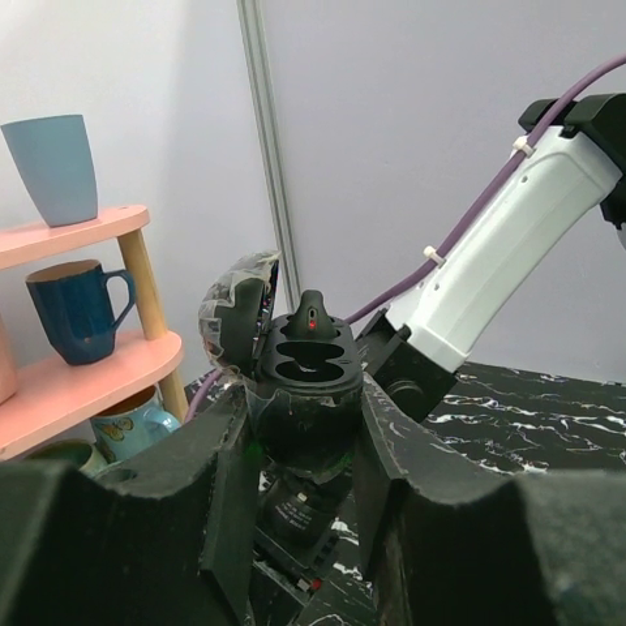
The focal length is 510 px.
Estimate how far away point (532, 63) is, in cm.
72.5
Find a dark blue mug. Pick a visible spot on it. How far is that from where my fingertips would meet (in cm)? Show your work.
Where the fingertips would meet: pixel (305, 384), depth ≈ 14.9 cm
Dark blue mug: pixel (68, 292), depth ≈ 56.1 cm
Forward = object depth - fingertip depth = 56.1 - 14.9 = 41.2 cm
Right of the fingertips ≈ -26.9 cm
Down from the fingertips ≈ -4.7 cm
Total distance = √(forward² + right² + down²) = √(41.2² + (-26.9)² + (-4.7)²) = 49.4 cm
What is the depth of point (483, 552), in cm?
3.6
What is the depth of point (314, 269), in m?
1.099
